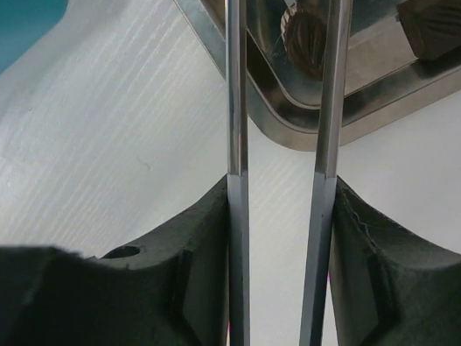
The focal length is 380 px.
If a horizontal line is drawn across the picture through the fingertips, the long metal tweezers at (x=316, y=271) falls below it.
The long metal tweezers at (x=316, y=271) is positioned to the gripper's right.
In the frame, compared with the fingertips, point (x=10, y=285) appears lower.
